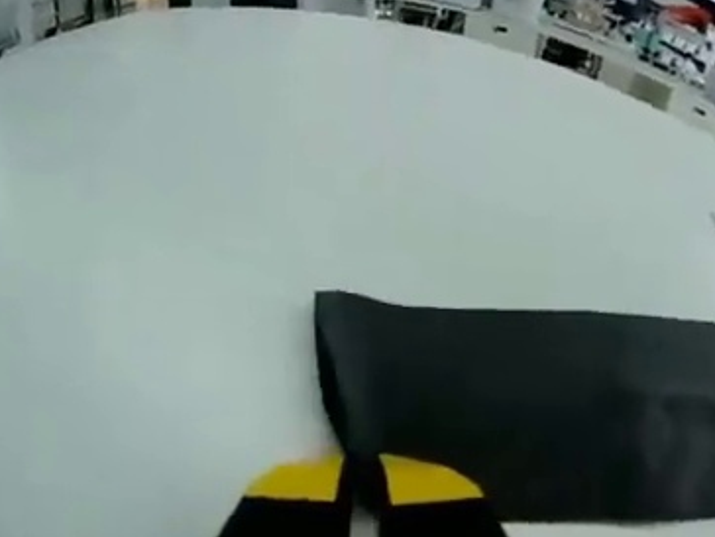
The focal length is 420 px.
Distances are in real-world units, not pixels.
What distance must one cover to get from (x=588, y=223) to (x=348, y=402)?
218 mm

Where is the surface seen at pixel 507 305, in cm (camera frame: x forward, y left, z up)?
(18.6, -7.1, -1.7)

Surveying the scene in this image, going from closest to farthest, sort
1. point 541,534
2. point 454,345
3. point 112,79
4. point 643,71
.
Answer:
point 541,534, point 454,345, point 112,79, point 643,71

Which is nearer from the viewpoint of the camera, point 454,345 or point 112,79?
point 454,345

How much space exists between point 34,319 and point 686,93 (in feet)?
8.29

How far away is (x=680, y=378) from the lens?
14.7 centimetres

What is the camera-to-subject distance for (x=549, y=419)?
13.4cm

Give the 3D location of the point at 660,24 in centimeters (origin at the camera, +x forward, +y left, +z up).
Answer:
(378.0, -412.2, 338.1)

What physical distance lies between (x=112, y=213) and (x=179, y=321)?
103 mm

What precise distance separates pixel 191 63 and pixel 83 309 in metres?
0.44

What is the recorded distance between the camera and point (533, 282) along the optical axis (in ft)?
0.66

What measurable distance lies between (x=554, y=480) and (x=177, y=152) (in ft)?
0.97

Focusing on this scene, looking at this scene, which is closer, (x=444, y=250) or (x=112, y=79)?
(x=444, y=250)

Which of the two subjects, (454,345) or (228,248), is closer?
(454,345)

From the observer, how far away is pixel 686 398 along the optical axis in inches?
5.44

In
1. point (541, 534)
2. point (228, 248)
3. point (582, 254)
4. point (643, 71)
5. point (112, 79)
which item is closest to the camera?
point (541, 534)

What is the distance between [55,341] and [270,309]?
3.88 inches

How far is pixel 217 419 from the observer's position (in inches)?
5.13

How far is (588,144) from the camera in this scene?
0.39 meters

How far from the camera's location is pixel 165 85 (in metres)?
0.40

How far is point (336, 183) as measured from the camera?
252 millimetres

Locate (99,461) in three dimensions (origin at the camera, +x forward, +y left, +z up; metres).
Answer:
(0.110, 0.088, -0.064)

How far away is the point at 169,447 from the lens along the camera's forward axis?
0.392ft
